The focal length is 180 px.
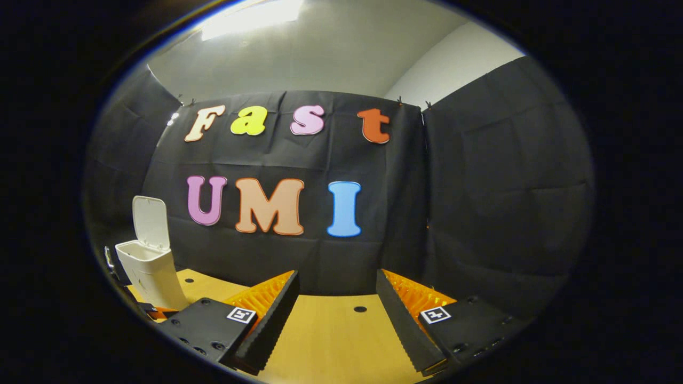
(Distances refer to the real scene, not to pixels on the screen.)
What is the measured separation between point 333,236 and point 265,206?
37.0 centimetres

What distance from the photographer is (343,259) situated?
0.82m

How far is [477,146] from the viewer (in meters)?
0.59

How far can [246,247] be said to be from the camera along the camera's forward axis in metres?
0.79

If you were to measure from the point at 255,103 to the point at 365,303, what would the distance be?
1.45 meters

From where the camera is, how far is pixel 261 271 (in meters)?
0.79

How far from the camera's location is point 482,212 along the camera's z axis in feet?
1.87

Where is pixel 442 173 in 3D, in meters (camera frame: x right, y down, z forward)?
(0.570, -0.219, 0.835)

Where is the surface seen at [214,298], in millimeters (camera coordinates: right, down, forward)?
(-557, 459, 532)

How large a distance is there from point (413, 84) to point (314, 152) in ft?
4.97

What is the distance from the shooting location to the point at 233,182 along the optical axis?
801 mm

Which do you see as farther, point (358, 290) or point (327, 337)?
point (358, 290)

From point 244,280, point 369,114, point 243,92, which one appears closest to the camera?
point 244,280

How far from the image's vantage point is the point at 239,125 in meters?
0.82

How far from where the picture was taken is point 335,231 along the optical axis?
0.83 meters

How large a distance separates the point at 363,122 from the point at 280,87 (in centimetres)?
174.0

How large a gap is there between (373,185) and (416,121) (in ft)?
2.04

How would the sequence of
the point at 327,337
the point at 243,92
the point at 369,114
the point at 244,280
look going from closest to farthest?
the point at 327,337 < the point at 244,280 < the point at 369,114 < the point at 243,92

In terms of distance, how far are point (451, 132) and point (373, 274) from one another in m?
0.99

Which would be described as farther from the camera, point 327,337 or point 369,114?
point 369,114

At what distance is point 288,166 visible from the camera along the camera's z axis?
0.84m

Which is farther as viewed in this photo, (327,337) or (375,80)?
(375,80)

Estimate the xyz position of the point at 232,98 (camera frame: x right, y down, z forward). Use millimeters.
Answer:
(-743, -873, 830)
